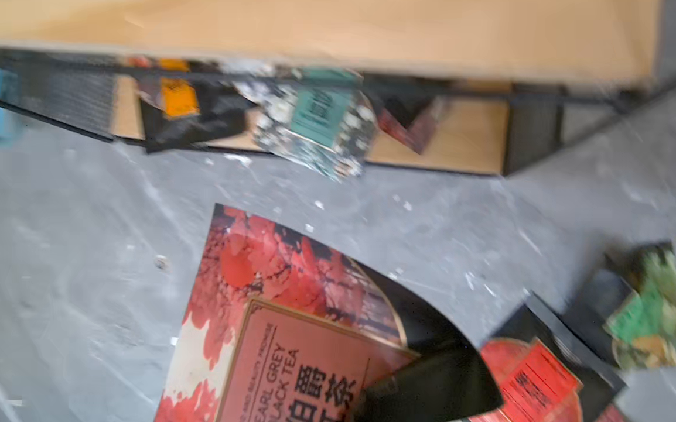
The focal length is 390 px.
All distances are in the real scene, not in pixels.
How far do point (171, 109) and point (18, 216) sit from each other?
164 millimetres

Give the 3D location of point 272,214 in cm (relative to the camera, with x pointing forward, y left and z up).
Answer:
(29.8, 4.9, -0.3)

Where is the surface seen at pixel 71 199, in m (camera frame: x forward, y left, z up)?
(0.322, 0.215, 0.008)

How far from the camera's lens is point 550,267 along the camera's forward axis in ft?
0.886

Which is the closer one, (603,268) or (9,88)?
(603,268)

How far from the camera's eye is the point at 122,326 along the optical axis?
31.1cm

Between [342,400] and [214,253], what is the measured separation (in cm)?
5.1

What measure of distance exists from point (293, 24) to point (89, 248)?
0.278 metres

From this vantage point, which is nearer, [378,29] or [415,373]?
[415,373]

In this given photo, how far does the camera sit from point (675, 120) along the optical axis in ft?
0.863

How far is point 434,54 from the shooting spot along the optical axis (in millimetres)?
121

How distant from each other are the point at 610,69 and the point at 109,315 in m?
0.346

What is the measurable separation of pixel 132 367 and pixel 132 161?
151 mm

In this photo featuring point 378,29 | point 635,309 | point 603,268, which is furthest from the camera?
point 603,268

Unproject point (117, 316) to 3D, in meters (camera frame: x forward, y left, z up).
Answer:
(0.312, 0.174, -0.078)

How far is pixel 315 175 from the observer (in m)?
0.294

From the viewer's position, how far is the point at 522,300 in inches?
10.71

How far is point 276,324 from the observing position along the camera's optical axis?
106mm

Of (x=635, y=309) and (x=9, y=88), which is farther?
(x=9, y=88)

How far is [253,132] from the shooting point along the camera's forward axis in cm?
28.5

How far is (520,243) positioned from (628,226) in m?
0.070

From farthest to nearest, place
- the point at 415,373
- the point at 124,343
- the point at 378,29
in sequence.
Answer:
the point at 124,343 → the point at 378,29 → the point at 415,373

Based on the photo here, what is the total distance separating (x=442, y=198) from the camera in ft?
0.922
